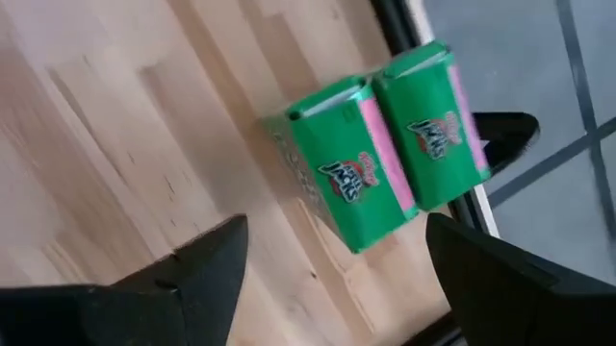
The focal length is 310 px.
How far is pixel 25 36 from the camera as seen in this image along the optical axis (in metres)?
0.198

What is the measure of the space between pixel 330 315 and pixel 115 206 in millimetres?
204

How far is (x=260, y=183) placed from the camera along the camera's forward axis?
0.831 ft

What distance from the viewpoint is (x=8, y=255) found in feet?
0.705

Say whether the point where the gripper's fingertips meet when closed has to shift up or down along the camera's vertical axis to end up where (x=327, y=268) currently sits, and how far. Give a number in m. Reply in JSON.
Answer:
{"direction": "down", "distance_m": 0.067}

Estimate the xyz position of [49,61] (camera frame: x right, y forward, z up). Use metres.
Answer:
(-0.173, 0.203, 0.074)

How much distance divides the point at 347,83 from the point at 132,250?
8.15 inches

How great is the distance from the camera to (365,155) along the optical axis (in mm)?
136

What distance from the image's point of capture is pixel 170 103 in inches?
8.92

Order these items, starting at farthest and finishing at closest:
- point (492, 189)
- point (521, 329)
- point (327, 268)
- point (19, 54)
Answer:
point (492, 189) → point (327, 268) → point (19, 54) → point (521, 329)

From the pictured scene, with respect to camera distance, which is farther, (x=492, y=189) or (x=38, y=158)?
(x=492, y=189)

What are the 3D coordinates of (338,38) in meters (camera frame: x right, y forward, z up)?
(0.020, 0.250, 0.108)

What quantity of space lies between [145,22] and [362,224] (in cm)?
20.1

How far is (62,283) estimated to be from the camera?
22.6cm

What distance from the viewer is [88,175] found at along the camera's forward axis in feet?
0.721

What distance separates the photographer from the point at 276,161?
0.833ft

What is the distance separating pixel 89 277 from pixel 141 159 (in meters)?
0.097

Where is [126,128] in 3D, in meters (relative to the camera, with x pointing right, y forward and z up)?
(-0.133, 0.221, 0.033)

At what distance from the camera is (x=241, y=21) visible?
230mm

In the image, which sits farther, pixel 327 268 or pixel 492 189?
pixel 492 189

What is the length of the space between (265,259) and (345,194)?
5.99 inches

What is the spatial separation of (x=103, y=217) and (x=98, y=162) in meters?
0.040

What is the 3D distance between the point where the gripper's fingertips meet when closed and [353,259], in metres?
0.190

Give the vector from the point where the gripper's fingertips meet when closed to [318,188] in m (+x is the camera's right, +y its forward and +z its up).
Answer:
(-0.009, 0.035, 0.012)

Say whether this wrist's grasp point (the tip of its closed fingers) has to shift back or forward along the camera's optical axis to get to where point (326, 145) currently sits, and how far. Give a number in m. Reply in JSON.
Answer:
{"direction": "forward", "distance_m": 0.022}

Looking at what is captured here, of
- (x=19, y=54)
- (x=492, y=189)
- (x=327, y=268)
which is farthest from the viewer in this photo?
(x=492, y=189)

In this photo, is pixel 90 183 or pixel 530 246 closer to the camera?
pixel 90 183
